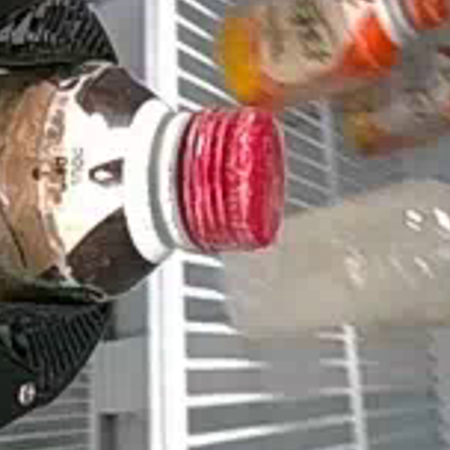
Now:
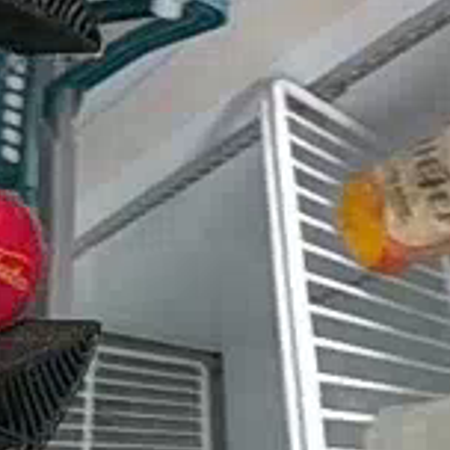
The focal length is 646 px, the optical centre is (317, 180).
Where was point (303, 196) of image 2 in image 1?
[183, 26]
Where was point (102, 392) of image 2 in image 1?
out of view
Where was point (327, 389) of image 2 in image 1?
hidden
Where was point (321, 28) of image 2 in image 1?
out of view
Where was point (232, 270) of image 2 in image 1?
hidden
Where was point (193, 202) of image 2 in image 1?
hidden
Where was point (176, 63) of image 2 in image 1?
out of view
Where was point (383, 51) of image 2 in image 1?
out of view
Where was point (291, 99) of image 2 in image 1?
out of view
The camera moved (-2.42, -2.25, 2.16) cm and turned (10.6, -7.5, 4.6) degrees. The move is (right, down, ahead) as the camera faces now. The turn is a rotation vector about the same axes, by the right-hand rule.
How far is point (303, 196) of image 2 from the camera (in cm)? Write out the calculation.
In image 1: (183, 26)
Lens distortion: small
With the camera's turn undone = (183, 26) rotated by (-10.6, 7.5, -4.6) degrees = (265, 157)
Parallax in y = 157 - 196 = -39 px
Pixels from centre = 157 - 180 = -23 px
Depth = (focal length · move down - pixels from centre · move ahead) / parallax = (646 · (-2.25) - (-23) · 2.16) / (-39) = (-1453.5 - (-49.68)) / (-39) = -1403.82 / (-39) = 36.0 cm
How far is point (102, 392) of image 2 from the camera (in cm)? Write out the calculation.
In image 1: out of view, so can't triangulate
Depth ≈ 74.2 cm
